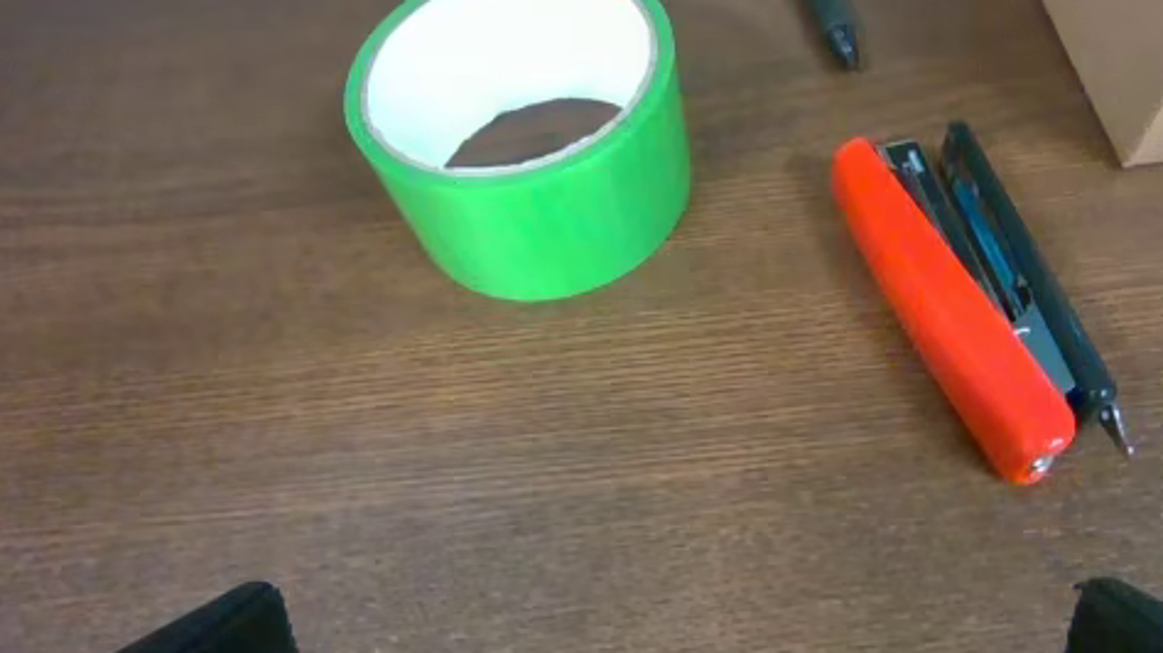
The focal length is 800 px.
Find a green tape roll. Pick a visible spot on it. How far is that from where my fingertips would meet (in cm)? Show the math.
Where the fingertips would meet: at (685, 623), depth ≈ 9.5 cm
Green tape roll: at (538, 30), depth ≈ 24.6 cm
Ahead = object depth − fingertip depth = 24.6 − 9.5 = 15.1 cm
Right of the fingertips ≈ -4.7 cm
Down from the fingertips ≈ -13.0 cm
Distance = √(ahead² + right² + down²) = √(15.1² + (-4.7)² + (-13.0)²) = 20.5 cm
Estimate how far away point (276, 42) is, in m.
0.302
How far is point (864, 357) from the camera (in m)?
0.214
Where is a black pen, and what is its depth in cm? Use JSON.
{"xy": [832, 15], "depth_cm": 27.1}
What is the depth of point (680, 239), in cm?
23.8
